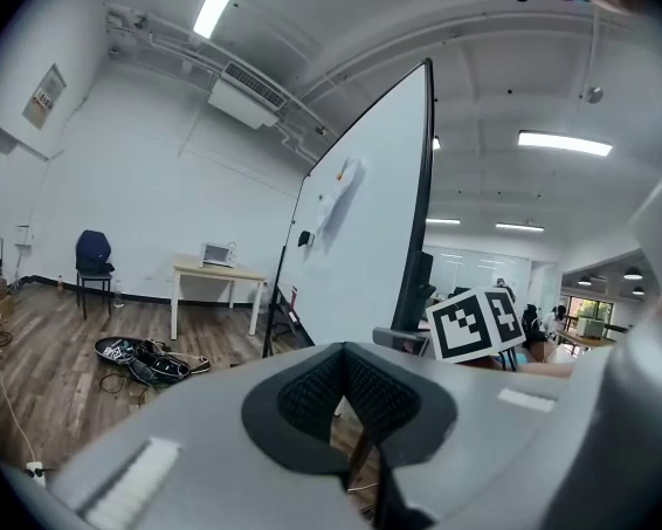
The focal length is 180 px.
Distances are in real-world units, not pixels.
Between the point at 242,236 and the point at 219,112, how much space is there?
79.29 inches

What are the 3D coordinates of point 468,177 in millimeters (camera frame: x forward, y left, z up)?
(3192, -3216, 2066)

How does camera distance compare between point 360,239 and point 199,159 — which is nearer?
point 360,239

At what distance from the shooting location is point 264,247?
3024 mm

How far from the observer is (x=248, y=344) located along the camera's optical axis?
6.065 feet

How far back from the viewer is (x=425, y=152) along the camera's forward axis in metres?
0.267

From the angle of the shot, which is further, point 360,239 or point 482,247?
point 482,247

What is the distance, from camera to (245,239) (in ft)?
9.029

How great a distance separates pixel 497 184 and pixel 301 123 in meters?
4.508

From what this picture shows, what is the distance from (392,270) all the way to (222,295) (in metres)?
3.028

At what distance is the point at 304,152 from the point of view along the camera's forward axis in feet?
8.694

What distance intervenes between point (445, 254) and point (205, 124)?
670.9 centimetres

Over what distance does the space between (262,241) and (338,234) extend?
8.992ft

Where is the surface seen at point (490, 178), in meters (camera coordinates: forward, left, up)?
(2.878, -3.635, 1.978)

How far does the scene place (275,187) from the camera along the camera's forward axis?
292.8 cm

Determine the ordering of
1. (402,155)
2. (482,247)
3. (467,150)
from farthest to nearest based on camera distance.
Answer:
1. (482,247)
2. (467,150)
3. (402,155)

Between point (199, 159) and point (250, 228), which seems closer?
point (199, 159)

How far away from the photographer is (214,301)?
2549 millimetres

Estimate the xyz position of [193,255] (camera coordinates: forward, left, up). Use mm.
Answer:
(2236, 1997, 120)

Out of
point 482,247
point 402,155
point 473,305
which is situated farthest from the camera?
point 482,247

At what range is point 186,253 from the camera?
85.00 inches

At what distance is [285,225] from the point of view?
3237mm

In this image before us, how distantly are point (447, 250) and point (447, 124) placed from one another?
13.270 ft
